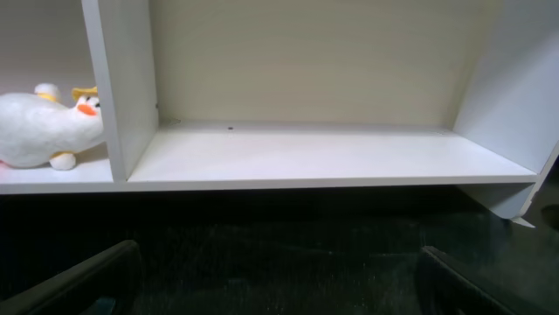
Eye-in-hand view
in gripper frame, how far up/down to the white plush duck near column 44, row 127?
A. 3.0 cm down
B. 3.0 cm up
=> A
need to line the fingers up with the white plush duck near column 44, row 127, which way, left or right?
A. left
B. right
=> A
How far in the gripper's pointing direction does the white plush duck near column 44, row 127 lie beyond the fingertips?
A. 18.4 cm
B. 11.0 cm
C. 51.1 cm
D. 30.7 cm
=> A
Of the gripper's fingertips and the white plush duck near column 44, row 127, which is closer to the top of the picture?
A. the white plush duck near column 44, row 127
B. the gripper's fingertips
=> A
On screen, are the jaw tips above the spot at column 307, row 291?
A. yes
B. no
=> A
